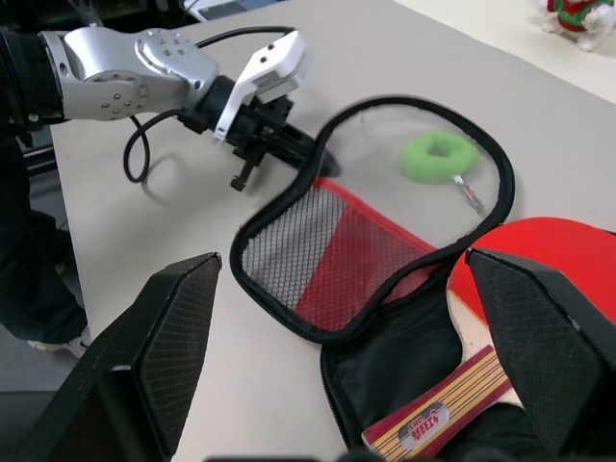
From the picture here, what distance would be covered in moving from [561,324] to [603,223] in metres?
0.316

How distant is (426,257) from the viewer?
29.4 cm

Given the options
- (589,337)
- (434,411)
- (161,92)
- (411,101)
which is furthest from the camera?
(411,101)

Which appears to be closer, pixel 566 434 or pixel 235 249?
pixel 566 434

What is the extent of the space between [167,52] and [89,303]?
209mm

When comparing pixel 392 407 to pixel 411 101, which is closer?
pixel 392 407

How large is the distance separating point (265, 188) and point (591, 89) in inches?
15.67

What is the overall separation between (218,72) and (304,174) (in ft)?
0.377

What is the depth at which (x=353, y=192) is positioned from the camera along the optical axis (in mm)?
350

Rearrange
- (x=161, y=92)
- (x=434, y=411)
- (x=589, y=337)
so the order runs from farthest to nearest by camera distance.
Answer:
(x=161, y=92), (x=434, y=411), (x=589, y=337)

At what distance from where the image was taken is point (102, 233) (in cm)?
33.9

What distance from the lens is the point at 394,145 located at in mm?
384

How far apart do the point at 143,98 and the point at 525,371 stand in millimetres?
306

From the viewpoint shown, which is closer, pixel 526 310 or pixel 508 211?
pixel 526 310

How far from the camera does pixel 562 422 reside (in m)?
0.068

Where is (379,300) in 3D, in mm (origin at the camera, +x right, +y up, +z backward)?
(56, -50, -274)

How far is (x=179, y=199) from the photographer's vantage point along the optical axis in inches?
14.17

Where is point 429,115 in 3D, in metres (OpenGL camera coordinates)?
(0.138, 0.125, -0.410)

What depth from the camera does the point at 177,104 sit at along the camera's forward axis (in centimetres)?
31.6

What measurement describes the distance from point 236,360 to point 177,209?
159 mm

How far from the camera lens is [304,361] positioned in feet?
0.849

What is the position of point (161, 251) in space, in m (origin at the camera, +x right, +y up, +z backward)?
(-0.121, -0.018, -0.325)

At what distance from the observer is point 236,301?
11.39 inches
